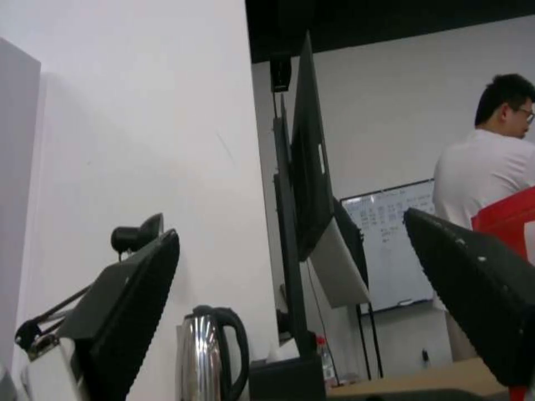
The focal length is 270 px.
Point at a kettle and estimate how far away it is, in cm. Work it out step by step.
Location: (209, 353)
Endpoints: (176, 353), (248, 353)
Size in the image = 248 − 176 = 72 px
Real size ≈ 21.6 cm
Distance = focal length × real size / size in the image = 270 × 21.6 / 72 = 81.0 cm
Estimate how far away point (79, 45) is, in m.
1.168
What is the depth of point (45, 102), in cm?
113.0
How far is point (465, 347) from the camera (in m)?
1.178
